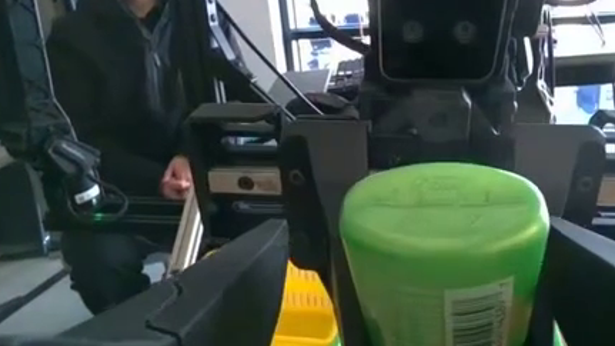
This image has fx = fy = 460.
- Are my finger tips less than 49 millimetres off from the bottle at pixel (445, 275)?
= Yes.
